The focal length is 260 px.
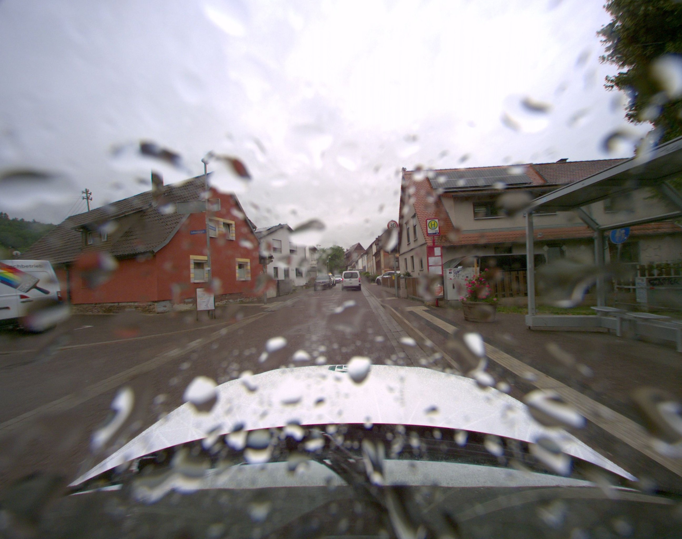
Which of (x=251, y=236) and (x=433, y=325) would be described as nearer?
(x=433, y=325)

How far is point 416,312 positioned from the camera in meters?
7.91

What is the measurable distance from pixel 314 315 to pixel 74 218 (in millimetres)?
26144

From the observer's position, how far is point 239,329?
7913 millimetres

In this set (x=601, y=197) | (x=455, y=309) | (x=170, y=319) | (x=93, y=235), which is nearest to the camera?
(x=601, y=197)

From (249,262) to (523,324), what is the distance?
50.9 feet

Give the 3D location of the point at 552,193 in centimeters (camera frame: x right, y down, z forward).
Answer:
(355, -127, 437)

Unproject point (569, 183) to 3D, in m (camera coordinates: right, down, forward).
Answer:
(3.54, -1.32, 4.04)

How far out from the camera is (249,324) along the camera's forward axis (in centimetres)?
850

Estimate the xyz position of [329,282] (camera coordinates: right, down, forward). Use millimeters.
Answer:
(-1704, 1488, 27322)

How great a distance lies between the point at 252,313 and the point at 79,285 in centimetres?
1112

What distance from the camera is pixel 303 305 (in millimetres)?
13112

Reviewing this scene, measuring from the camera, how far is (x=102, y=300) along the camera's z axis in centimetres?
1326

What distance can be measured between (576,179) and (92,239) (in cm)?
2072

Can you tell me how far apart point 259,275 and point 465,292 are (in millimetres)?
14455

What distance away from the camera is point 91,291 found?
13.7 m

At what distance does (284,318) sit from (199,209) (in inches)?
225

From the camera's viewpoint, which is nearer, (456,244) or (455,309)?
(455,309)

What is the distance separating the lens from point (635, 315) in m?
4.03

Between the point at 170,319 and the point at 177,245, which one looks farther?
the point at 177,245

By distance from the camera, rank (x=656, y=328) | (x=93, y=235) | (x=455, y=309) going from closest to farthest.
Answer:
(x=656, y=328), (x=455, y=309), (x=93, y=235)

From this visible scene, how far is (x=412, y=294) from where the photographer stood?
12.4m

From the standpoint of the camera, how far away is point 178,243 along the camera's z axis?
41.3 ft
